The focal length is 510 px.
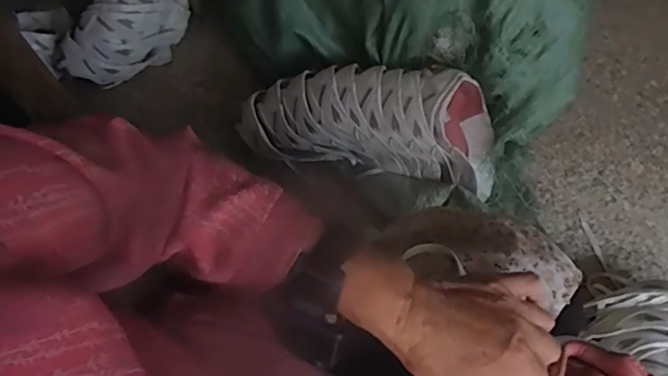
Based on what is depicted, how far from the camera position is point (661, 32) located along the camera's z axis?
1.123m

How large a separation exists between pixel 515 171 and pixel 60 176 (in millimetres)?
815

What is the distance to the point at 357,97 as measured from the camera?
861 millimetres

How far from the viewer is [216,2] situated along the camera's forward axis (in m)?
1.126

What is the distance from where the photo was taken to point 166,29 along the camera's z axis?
106.5cm

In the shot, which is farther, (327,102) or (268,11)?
(268,11)

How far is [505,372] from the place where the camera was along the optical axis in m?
0.330

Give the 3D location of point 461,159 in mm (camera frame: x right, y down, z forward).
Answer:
(218, -49, 875)

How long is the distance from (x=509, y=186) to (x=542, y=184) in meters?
0.073

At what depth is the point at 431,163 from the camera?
892 mm

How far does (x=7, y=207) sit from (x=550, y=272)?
397 mm

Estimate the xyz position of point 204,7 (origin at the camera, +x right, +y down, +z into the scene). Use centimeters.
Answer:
(-28.8, -40.0, 113.8)

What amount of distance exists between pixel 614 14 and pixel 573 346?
1.007 m

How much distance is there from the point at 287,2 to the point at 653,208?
0.766 m

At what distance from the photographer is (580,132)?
1008 millimetres

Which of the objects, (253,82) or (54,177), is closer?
(54,177)

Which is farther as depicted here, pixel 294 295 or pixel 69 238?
pixel 294 295

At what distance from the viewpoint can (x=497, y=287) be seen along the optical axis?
359 mm

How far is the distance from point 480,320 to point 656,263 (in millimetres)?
727

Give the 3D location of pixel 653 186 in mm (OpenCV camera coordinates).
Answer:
(598, -3, 960)

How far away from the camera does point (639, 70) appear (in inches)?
42.43

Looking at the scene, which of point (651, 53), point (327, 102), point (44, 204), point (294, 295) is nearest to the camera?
point (44, 204)

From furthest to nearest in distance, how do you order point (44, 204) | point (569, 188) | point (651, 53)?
point (651, 53)
point (569, 188)
point (44, 204)
